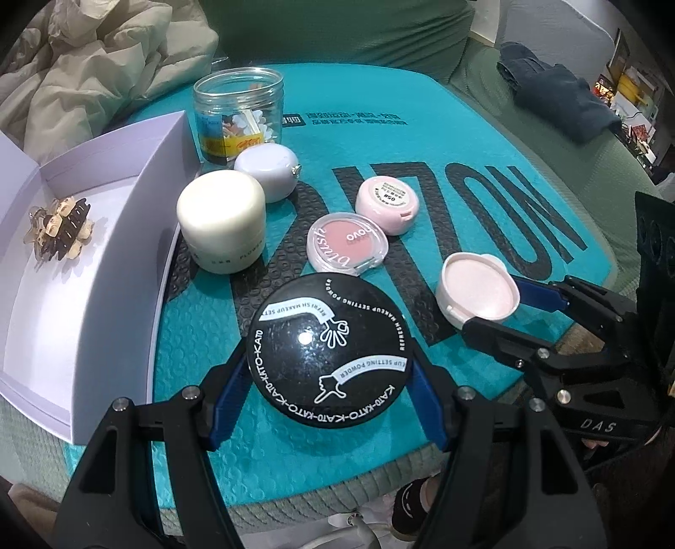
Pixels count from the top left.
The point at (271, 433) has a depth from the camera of 0.109 m.
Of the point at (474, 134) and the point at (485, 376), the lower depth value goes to the point at (485, 376).
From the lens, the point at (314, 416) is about 0.076 m away.
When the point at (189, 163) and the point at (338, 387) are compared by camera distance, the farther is the point at (189, 163).
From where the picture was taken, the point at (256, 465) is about 0.098 m away.
